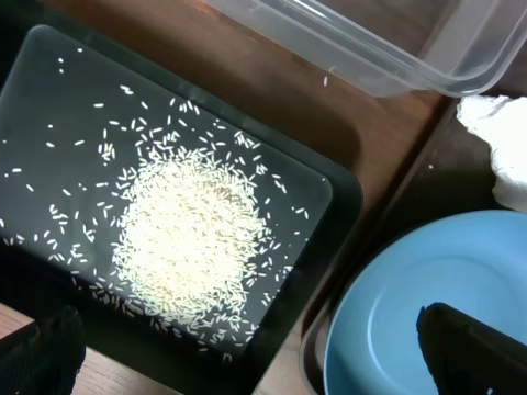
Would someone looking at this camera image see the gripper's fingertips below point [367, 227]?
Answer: Yes.
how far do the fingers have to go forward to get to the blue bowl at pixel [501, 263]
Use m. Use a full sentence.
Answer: Moving straight along its axis, the tool tip reaches the level of the blue bowl at pixel [501, 263] after 0.140 metres.
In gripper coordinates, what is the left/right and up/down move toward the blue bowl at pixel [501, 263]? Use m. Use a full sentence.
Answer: The in-plane displacement from the gripper axis to the blue bowl at pixel [501, 263] amounts to 0.185 metres to the right and 0.084 metres down.
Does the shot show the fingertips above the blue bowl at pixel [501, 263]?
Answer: No.
